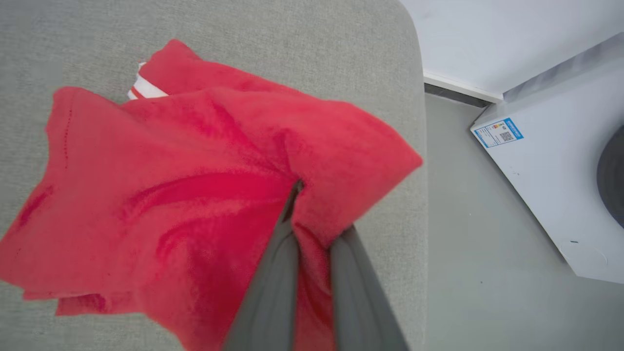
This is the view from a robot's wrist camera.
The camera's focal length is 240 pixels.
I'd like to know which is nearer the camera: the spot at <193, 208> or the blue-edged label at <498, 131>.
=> The spot at <193, 208>, by the look of it.
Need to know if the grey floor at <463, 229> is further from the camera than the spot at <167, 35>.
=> Yes
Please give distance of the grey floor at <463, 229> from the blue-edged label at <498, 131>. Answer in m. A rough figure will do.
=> It comes to 0.30 m.
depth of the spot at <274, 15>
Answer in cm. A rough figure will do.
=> The camera is 23 cm from the spot at <274, 15>.
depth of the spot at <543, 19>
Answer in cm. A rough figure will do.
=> 44 cm or so.
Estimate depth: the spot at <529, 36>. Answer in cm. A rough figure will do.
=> Looks like 48 cm.
